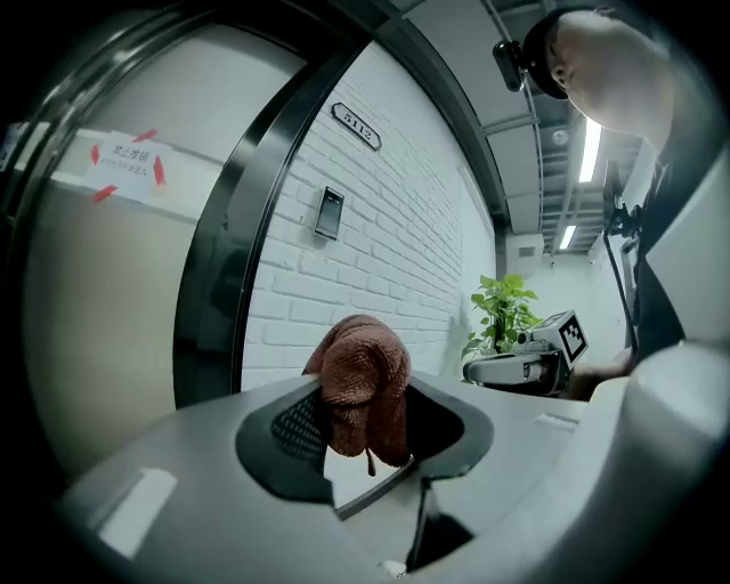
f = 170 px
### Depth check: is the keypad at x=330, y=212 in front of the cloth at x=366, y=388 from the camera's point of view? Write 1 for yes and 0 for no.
0

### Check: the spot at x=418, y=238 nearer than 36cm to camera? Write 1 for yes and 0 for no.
0

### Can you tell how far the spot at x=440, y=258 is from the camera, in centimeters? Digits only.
103.5

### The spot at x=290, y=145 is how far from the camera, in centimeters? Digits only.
35.0

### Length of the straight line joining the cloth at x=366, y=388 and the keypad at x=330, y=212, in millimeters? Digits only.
479

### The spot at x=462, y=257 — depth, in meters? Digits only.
1.367

